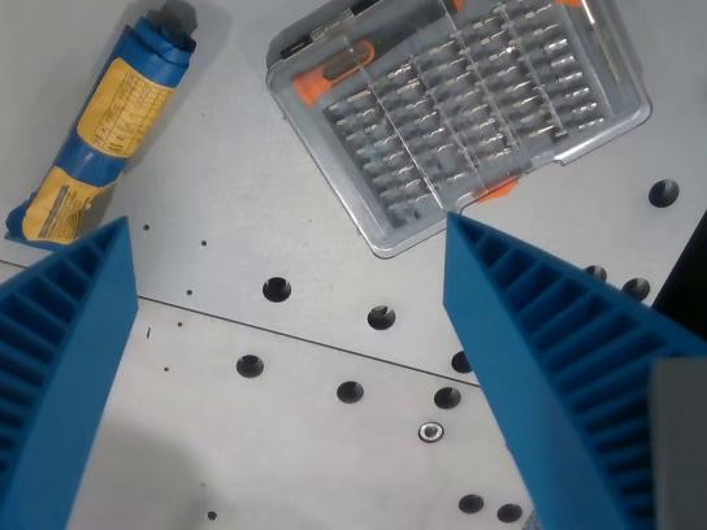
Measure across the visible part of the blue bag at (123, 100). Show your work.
Physical span ~ 16.2 cm
Edges: (34, 246), (185, 1)
Span in the image = sqrt((185 - 34)**2 + (246 - 1)**2) = 288 px
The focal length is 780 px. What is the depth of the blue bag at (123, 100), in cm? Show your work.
Distance = focal length * physical span / span in the image = 780 * 16.2 / 288 = 43.9 cm
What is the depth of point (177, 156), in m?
0.460
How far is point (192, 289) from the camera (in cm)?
50.2
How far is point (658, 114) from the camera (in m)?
0.451
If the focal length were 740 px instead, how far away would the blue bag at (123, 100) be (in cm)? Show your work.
Distance = focal length * physical span / span in the image = 740 * 16.2 / 288 = 41.6 cm
